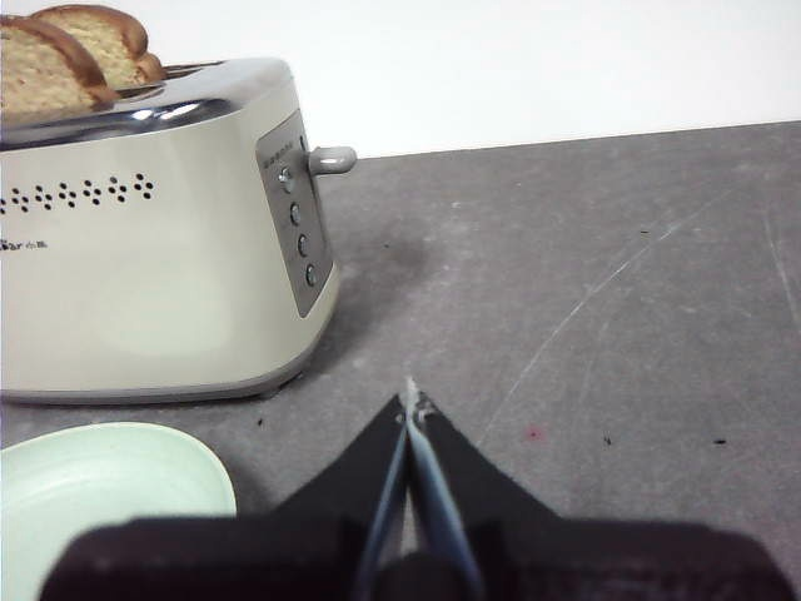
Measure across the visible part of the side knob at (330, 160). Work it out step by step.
Actual size ≈ 3.1 cm
Endpoints: (308, 161), (356, 159)
Apparent size = √((356 − 308)² + (161 − 159)²) = 48 px
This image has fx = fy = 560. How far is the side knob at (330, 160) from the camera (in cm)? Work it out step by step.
Depth = focal length × actual size ÷ apparent size = 560 × 3.1 ÷ 48 = 36.2 cm
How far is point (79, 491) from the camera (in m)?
0.309
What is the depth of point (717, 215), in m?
0.499
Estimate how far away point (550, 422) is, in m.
0.310
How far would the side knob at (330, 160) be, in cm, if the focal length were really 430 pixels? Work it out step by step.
Depth = focal length × actual size ÷ apparent size = 430 × 3.1 ÷ 48 = 27.8 cm
